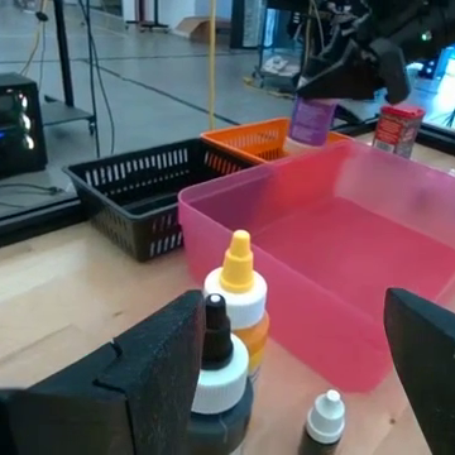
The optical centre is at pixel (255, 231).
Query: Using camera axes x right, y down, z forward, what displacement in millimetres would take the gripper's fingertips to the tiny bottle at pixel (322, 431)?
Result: [22, 77, 85]
